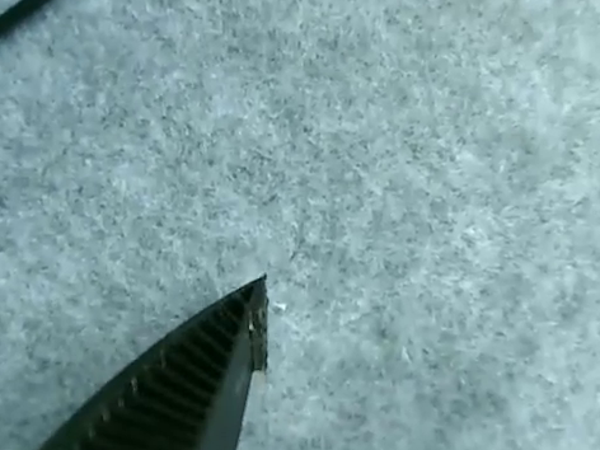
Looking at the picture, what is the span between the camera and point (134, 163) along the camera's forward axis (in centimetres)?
12.6

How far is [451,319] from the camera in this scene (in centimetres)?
13.5

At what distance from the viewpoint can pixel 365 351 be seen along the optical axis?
135mm

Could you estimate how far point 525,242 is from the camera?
0.133 meters

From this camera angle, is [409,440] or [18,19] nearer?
[18,19]

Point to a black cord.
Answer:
[14, 13]

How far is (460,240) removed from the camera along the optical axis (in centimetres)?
13.2

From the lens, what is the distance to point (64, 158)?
0.125 m

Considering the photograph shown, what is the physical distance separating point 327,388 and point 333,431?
11mm

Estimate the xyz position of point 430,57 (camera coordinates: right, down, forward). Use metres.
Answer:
(0.028, -0.037, 0.125)

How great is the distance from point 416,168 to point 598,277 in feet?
0.167

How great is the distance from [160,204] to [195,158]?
0.042 ft

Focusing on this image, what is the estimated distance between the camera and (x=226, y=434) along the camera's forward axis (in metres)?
0.101

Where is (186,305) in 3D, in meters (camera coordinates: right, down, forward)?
(-0.026, 0.018, 0.131)

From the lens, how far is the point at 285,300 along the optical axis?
0.132 meters

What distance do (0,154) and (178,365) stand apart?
6.3cm
